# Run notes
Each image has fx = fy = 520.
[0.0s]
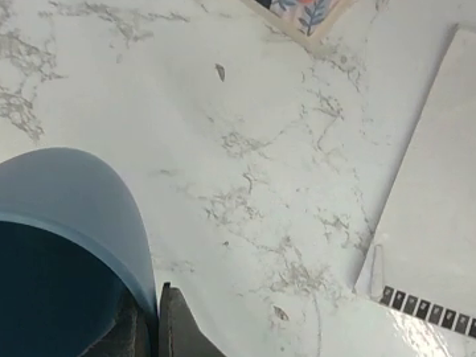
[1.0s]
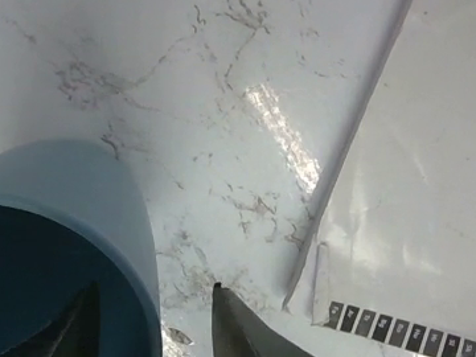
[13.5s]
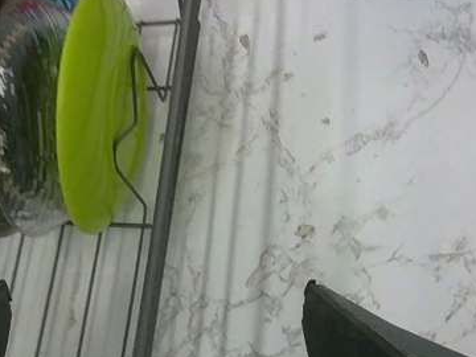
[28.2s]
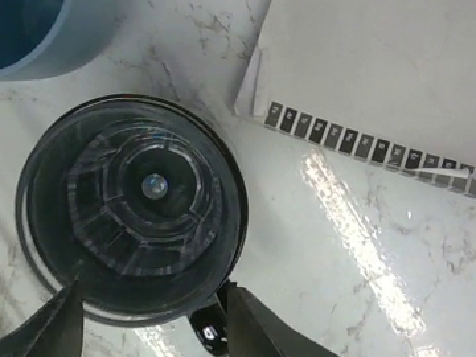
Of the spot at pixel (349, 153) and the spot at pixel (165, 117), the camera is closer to the spot at pixel (165, 117).
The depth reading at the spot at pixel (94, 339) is 11.6 inches.
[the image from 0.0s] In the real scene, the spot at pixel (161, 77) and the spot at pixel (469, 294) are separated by 9.8 inches, point to point.
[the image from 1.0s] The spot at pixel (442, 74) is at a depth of 8.2 inches.
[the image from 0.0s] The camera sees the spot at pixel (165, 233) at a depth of 14.6 inches.
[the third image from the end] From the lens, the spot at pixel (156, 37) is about 7.7 inches away.
